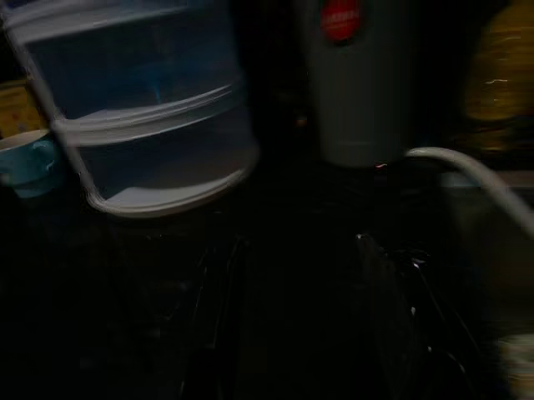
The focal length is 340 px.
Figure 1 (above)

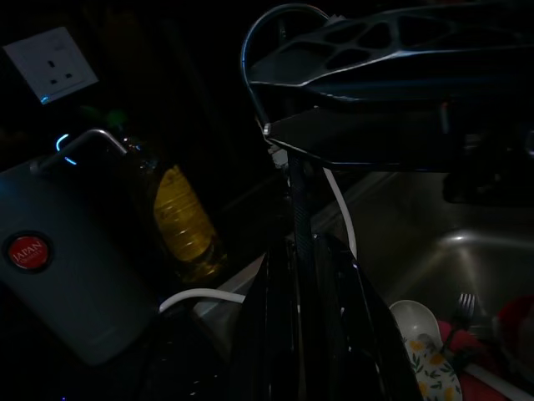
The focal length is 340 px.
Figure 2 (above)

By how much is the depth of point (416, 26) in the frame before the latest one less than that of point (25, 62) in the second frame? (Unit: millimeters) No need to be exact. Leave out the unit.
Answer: 105
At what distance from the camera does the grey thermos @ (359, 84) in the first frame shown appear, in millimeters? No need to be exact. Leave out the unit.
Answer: 342
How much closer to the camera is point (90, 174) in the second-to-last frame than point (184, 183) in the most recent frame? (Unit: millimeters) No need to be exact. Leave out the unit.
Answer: 106
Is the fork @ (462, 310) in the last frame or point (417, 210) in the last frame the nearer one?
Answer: fork @ (462, 310) in the last frame
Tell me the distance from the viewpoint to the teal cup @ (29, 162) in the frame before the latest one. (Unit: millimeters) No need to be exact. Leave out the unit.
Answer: 471
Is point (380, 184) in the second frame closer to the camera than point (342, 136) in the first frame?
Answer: no
